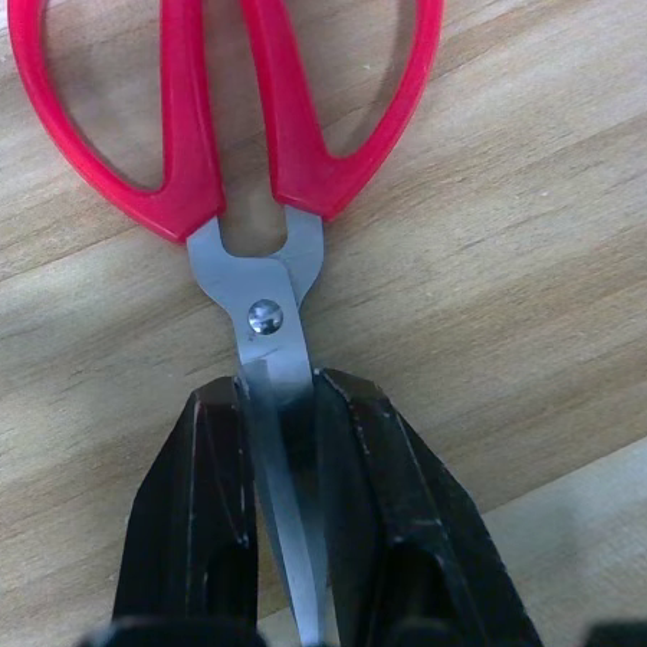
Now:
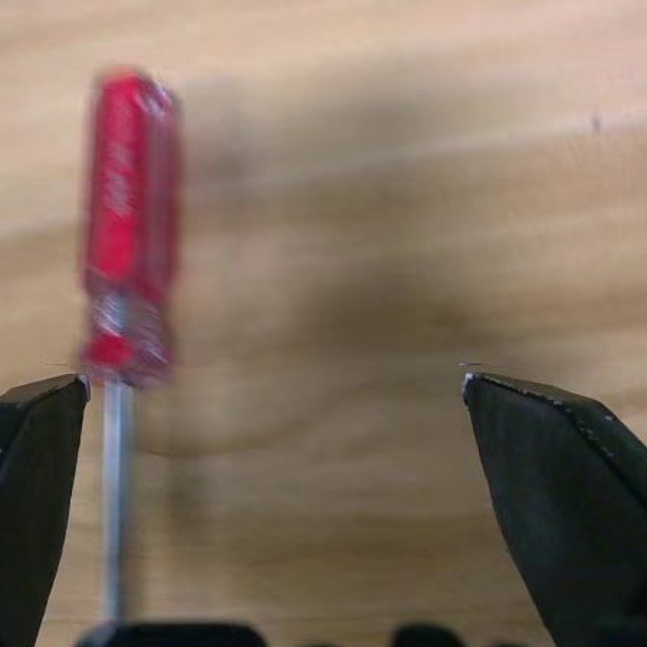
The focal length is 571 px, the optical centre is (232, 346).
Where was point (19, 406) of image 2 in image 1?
on the gripper
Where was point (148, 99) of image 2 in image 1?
out of view
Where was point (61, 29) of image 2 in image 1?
out of view
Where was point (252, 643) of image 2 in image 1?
on the gripper
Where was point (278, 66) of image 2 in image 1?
out of view
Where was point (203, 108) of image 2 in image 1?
out of view
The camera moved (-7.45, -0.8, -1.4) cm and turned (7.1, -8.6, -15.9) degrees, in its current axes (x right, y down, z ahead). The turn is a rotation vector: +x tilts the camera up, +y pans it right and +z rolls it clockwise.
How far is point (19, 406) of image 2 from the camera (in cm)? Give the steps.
Match in image 1: it moves with the camera, so can't triangulate
Depth ≈ 7.8 cm
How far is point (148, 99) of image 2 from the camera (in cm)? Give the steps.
Match in image 1: out of view, so can't triangulate
Depth ≈ 15.4 cm
